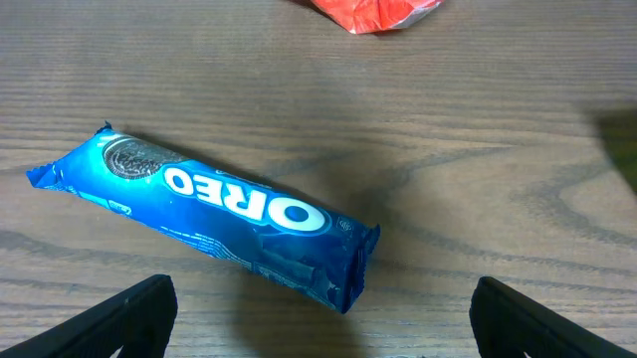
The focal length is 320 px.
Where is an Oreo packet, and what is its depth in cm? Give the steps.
Pixel: (304, 245)
Opposite edges: (72, 152), (364, 271)
Span in the image = √((364 − 72)² + (271 − 152)²) = 315 px
True span ≈ 16.9 cm
Distance = focal length × true span / span in the image = 320 × 16.9 / 315 = 17.2 cm
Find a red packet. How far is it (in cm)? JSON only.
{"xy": [401, 16], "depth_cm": 22.1}
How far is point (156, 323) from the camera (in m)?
0.09
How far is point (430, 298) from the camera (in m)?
0.18
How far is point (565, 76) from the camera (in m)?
0.23
